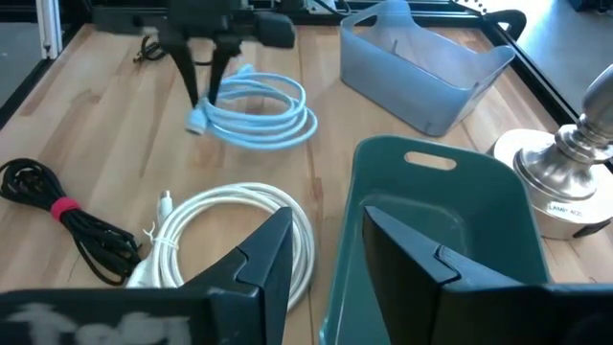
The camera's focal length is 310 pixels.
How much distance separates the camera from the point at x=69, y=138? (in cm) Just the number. 37
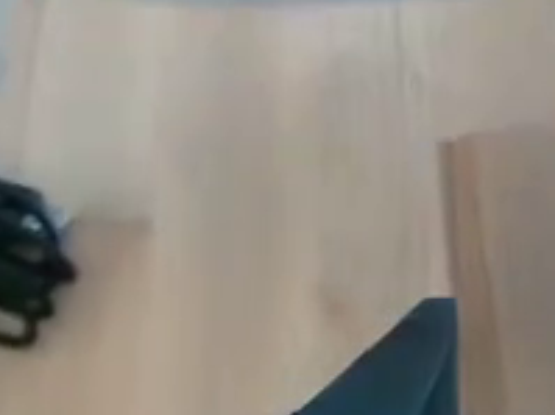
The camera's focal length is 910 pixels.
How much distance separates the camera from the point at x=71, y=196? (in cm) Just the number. 30
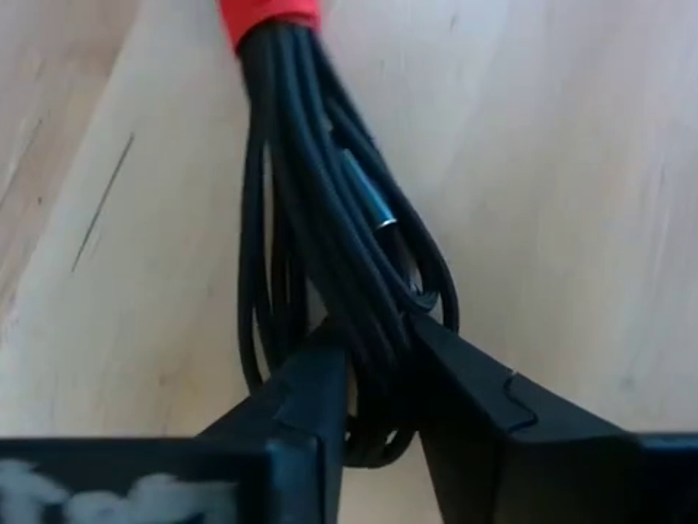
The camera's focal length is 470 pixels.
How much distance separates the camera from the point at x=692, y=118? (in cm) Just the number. 10
